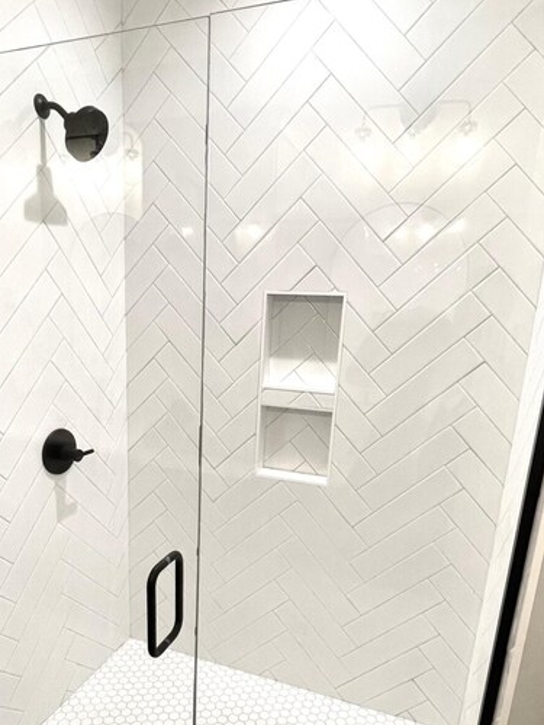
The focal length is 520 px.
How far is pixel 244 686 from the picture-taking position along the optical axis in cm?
185

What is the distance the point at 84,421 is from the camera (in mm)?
1710

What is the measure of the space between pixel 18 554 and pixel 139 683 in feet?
2.38

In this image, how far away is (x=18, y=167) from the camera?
149 centimetres

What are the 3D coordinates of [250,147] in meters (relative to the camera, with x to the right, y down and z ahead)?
(-0.08, -0.66, 1.82)

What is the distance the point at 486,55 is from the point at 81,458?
5.41 feet

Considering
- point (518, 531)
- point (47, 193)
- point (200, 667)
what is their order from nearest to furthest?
point (518, 531) < point (47, 193) < point (200, 667)

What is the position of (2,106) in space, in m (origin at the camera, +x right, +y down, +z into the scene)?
(-0.70, -0.63, 1.44)

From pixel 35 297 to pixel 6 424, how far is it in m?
0.38

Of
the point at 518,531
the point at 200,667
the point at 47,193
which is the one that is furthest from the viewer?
the point at 200,667

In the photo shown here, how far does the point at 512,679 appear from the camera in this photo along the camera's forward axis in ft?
2.65

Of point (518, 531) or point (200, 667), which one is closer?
point (518, 531)

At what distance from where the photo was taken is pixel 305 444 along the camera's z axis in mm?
1874

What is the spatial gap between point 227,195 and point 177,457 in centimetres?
87

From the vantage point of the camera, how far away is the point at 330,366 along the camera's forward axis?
1829mm

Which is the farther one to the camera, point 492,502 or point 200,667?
point 200,667

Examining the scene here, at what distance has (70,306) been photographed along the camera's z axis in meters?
1.67

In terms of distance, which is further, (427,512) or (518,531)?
(427,512)

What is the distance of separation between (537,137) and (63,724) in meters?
2.32

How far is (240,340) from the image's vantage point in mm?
1848

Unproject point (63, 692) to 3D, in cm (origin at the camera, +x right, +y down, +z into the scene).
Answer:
(-75, 118, 164)

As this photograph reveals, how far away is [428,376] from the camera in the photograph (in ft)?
5.57

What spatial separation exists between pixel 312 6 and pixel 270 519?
1606mm
